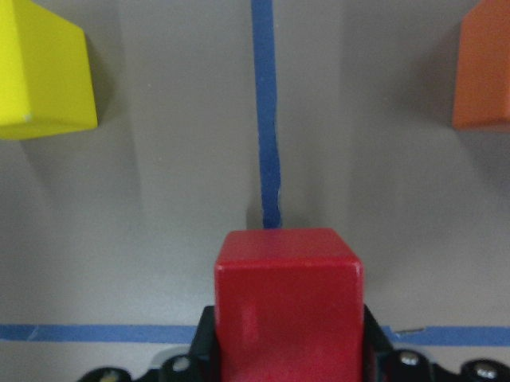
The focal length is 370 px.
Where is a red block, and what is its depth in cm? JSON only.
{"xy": [288, 302], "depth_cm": 12.8}
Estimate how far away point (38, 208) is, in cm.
20.0
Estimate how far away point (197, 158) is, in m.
0.184
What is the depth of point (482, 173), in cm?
16.6
